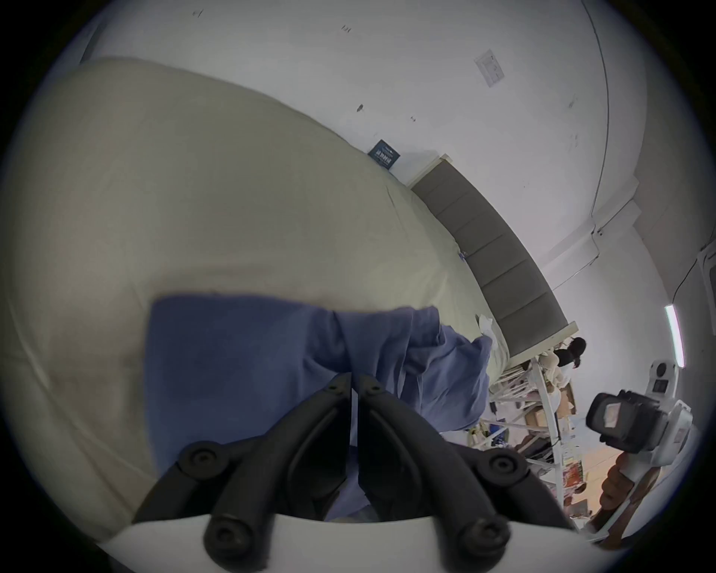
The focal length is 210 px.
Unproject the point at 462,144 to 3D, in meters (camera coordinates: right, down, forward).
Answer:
(0.686, -0.941, 1.078)

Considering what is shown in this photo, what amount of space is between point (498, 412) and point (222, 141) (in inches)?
106.96

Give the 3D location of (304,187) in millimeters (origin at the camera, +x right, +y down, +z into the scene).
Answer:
(-91, -169, 327)

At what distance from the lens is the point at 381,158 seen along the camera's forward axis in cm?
109.7

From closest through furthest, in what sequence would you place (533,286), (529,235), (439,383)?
1. (439,383)
2. (533,286)
3. (529,235)

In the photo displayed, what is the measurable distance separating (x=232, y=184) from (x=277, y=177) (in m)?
0.09

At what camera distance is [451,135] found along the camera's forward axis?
1014 millimetres

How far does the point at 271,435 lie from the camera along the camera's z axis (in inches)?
2.24

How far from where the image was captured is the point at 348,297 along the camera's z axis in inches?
10.16

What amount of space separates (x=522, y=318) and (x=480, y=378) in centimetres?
67.9

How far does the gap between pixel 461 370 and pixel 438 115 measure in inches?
51.80

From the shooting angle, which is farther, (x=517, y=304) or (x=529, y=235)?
(x=529, y=235)

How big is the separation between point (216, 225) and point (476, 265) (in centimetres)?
95.8

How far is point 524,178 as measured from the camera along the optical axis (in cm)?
140.2

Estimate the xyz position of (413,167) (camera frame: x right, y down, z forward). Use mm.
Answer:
(355, -772, 1192)

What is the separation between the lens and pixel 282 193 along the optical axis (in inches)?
10.83

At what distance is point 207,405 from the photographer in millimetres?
97

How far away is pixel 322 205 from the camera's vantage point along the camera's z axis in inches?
13.16

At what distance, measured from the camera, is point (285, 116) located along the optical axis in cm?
51.3

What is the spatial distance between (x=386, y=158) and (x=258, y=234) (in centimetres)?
117.7

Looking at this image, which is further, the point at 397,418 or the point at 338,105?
the point at 338,105

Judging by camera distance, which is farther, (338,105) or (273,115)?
(338,105)

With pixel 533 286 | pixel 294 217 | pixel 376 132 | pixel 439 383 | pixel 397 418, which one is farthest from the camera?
pixel 376 132
